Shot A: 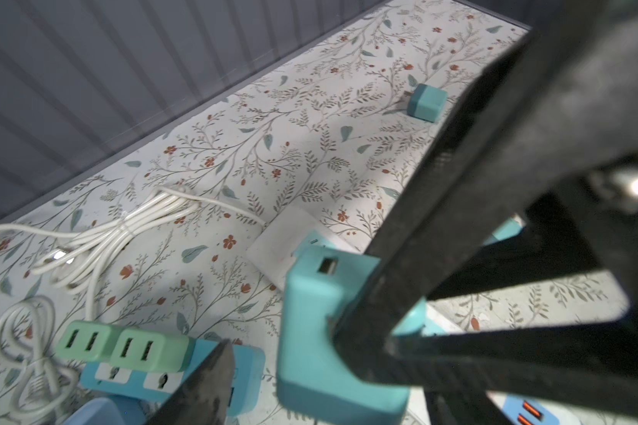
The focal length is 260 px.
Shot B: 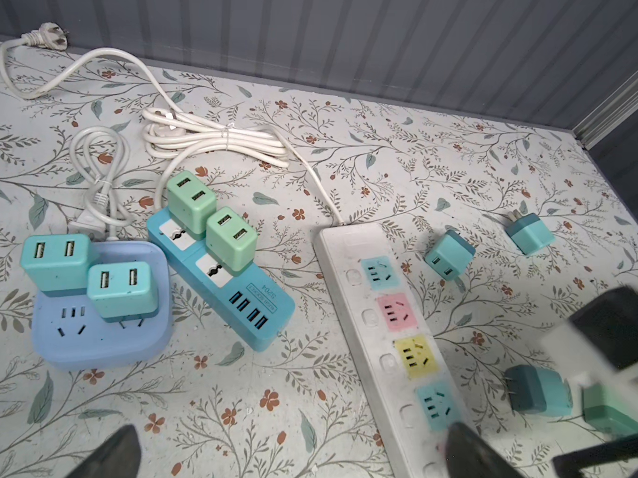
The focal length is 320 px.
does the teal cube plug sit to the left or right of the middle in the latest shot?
left
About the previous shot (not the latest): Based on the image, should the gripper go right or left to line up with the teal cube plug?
right
